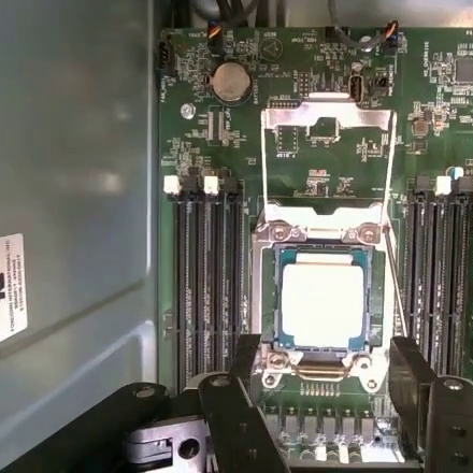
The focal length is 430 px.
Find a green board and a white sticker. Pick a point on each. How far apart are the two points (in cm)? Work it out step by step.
Green board: at (453, 118), depth ≈ 22.0 cm
White sticker: at (4, 289), depth ≈ 12.0 cm
Gap across the image ≈ 18.1 cm
Depth gap = 22.0 − 12.0 = 10.0 cm
Straight-line distance = √(gap across the image² + depth gap²) = √(18.1² + 10.0²) = 20.7 cm
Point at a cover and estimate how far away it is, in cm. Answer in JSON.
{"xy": [352, 116], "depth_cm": 21.4}
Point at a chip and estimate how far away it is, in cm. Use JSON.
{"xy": [323, 301], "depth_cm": 22.1}
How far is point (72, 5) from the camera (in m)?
0.144
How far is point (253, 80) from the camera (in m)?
0.225
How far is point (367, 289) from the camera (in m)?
0.223
